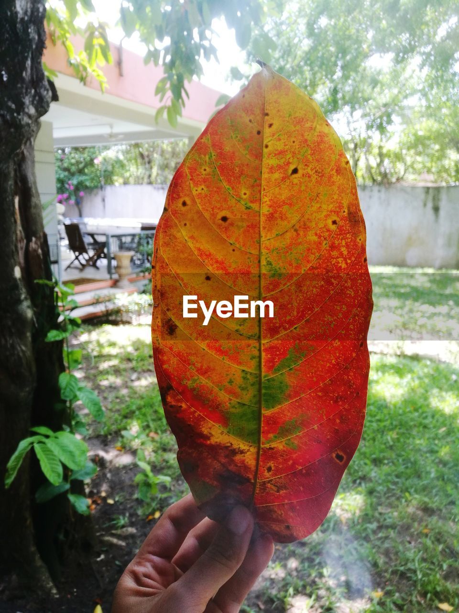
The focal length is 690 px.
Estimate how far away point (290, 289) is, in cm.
36.7
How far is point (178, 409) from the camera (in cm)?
37.2
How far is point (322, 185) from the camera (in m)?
0.367
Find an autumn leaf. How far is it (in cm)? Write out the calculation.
Location: (266, 364)
Edge pixels: (262, 70), (273, 537)
Size in the image = sqrt((273 - 262)^2 + (537 - 70)^2) = 467 px
True size: about 25.0 cm
Distance = focal length * true size / size in the image = 690 * 25.0 / 467 = 36.9 cm
